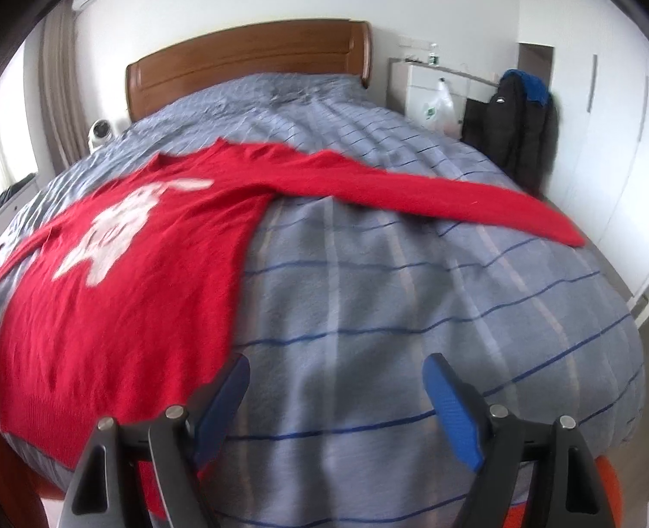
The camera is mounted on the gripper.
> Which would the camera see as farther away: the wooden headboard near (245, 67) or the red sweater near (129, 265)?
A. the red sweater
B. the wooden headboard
B. the wooden headboard
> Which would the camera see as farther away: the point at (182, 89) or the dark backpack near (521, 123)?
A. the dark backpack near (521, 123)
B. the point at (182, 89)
B. the point at (182, 89)
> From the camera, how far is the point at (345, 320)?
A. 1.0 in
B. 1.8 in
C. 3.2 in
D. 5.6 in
D. 5.6 in
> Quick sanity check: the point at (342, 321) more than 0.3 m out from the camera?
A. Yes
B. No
B. No
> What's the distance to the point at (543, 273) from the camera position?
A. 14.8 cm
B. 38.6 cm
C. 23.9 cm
A. 14.8 cm
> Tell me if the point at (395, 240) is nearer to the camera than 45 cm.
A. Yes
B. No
A. Yes
